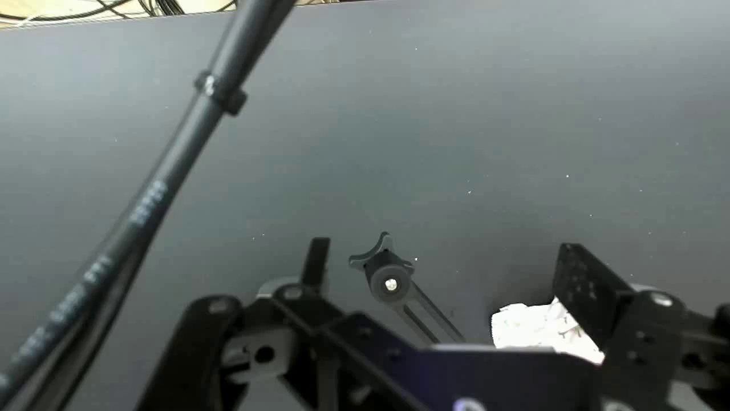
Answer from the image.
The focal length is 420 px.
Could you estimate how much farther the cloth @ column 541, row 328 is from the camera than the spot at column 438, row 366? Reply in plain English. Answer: My estimate is 40.9 cm.
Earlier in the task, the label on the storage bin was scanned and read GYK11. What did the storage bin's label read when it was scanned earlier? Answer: The storage bin's label read GYK11.
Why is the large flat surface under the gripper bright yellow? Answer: The surface isn't bright yellow; it is dark grey.
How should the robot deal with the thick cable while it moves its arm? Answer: It should move slowly and leave the cable some slack so that it doesn't snag or get pulled.
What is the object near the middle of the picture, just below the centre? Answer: It is a black clamping knob with rounded lobes, next to a slotted dark bar.
